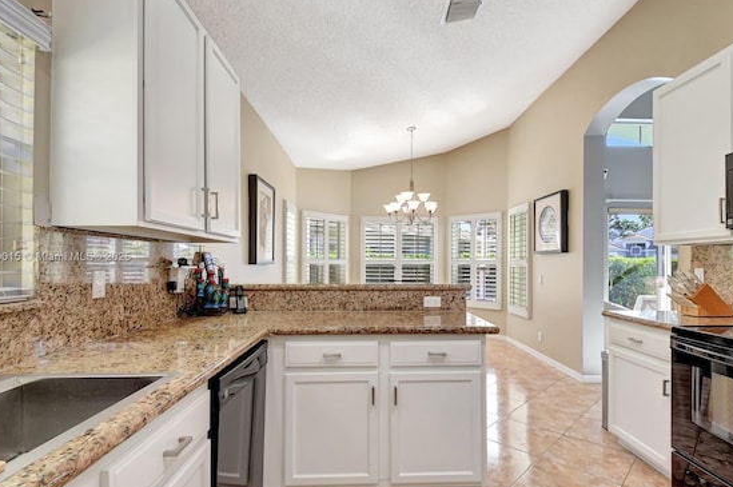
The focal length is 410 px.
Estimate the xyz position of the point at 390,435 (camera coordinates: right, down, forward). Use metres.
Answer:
(0.12, 0.93, 1.93)

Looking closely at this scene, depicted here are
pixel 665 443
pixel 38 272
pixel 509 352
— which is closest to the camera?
pixel 38 272

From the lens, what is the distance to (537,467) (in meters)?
2.27

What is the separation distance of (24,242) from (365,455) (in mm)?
1607

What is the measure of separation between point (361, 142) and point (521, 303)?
3.10m

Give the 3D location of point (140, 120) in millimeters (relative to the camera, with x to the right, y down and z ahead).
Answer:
(-761, -413, 1438)

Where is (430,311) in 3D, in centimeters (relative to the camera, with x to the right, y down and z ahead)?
(40, 43, 250)

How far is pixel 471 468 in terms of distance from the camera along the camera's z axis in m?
1.92

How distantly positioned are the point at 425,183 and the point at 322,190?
1781 mm

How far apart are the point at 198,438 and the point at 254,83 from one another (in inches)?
125

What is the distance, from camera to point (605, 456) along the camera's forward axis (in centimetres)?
238

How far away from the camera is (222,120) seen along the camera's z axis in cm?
215

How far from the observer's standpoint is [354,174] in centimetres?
731

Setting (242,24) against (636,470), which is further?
(242,24)

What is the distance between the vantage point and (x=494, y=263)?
614 cm

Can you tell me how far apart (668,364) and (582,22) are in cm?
284

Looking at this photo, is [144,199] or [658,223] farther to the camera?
[658,223]

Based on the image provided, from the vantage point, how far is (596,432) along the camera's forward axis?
2.73m

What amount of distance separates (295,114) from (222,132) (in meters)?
2.49

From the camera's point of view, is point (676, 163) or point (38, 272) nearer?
point (38, 272)

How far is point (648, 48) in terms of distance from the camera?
3140mm

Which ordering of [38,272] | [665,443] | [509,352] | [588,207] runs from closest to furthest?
[38,272], [665,443], [588,207], [509,352]

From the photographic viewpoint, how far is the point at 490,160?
625 centimetres
